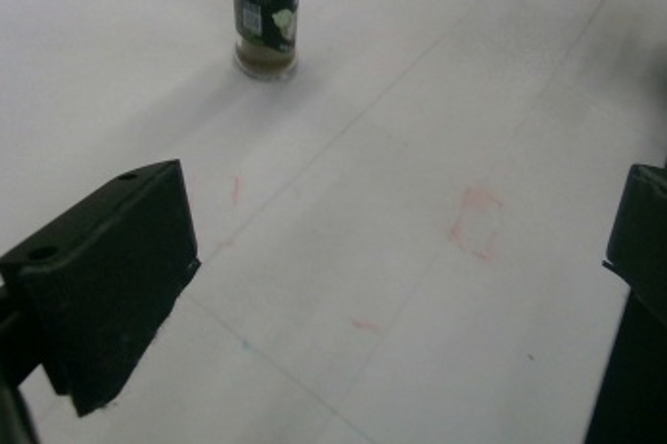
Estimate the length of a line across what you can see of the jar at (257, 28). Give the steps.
Physical size ≈ 3.5 cm
Endpoints: (236, 28), (296, 28)
Apparent size = 296 - 236 = 60 px
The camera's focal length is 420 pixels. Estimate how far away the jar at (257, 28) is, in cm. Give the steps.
Distance = focal length * physical size / apparent size = 420 * 3.5 / 60 = 24.5 cm
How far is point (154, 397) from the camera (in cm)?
17.1
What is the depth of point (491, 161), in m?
0.281
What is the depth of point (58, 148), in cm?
21.9
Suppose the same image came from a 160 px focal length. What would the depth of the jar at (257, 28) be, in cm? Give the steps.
Distance = focal length * physical size / apparent size = 160 * 3.5 / 60 = 9.3 cm
